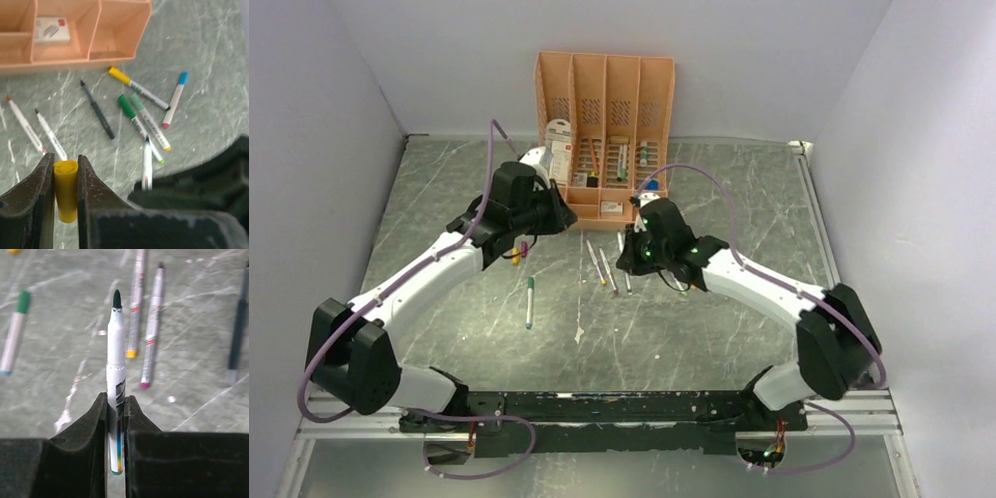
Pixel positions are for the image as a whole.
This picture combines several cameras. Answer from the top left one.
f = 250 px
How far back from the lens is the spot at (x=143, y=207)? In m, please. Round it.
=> Maybe 0.25 m.
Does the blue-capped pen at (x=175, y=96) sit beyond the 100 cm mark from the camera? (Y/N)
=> N
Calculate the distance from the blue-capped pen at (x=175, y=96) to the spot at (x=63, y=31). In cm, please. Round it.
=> Estimated: 25 cm.
